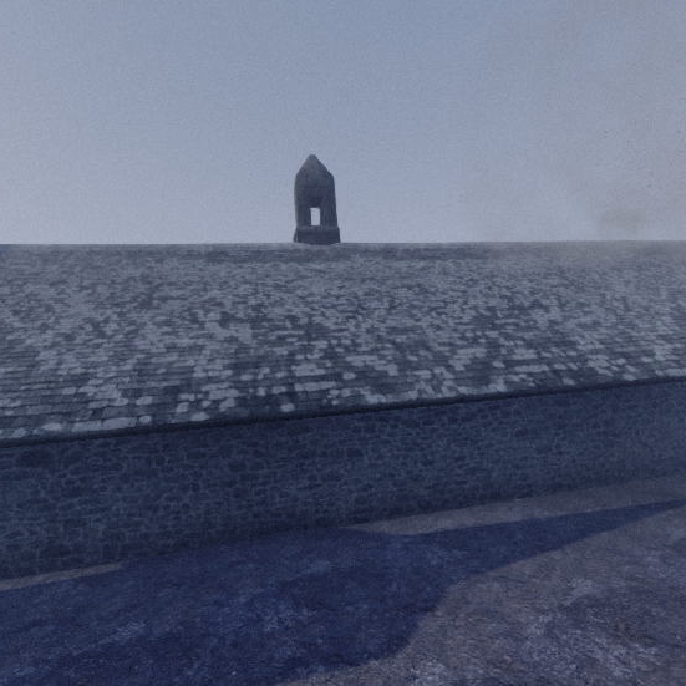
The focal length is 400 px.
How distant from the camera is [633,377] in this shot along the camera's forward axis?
38.1ft

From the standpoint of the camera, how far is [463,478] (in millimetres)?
10515

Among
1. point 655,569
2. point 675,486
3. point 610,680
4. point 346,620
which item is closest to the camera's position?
point 610,680

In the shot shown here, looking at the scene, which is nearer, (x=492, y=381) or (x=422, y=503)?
(x=422, y=503)

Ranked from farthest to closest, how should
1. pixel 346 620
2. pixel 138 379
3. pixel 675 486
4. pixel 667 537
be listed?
pixel 675 486 → pixel 138 379 → pixel 667 537 → pixel 346 620

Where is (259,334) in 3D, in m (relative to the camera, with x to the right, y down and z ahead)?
(-2.47, -0.26, 11.83)

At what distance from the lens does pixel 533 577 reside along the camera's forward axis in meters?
7.03

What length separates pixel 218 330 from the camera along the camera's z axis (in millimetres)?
11796

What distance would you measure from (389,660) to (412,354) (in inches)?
300

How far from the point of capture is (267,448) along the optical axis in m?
9.60

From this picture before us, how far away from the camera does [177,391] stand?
32.2 feet

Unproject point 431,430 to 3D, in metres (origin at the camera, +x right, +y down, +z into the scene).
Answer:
(2.32, 2.28, 10.43)

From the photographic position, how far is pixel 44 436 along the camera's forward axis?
8539mm

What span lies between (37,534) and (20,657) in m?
3.17

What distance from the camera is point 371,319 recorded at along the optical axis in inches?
514

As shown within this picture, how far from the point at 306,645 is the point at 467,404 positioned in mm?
6822

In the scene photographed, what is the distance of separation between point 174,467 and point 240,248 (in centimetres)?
956

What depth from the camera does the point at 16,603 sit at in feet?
24.5

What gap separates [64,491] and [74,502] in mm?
323

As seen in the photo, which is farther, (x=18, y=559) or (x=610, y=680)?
(x=18, y=559)

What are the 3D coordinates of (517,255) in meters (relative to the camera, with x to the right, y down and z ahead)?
(7.89, -3.95, 17.90)

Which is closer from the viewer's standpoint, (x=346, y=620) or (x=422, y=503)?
(x=346, y=620)

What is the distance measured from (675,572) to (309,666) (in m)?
6.37
